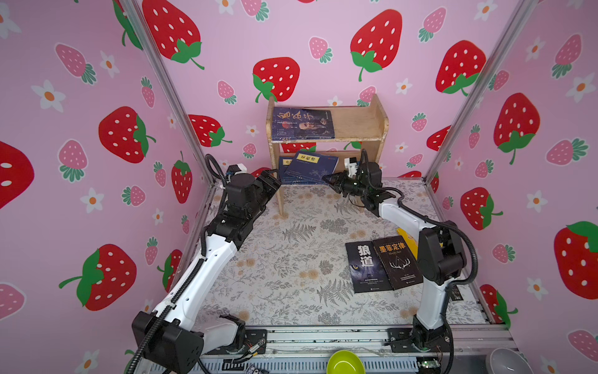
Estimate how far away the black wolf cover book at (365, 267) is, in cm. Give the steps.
Physical span ≈ 13.4 cm
Opposite edges: (349, 270), (381, 264)
Span in pixels = √((381 − 349)² + (270 − 264)²) = 33 px
Focal length ≈ 230 px
Distance from the camera = focal length × physical span / span in pixels = 230 × 13.4 / 33 = 93.4 cm
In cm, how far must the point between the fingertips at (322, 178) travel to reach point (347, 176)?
10.2
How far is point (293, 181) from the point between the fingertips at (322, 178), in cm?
11.7
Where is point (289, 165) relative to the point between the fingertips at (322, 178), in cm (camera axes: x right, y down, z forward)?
-13.3, -6.0, 5.9
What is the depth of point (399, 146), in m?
1.126
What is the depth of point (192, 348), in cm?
41.8
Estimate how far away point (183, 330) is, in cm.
38.1
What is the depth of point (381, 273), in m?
0.894
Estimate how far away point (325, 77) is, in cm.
88.2
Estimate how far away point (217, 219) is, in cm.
53.0
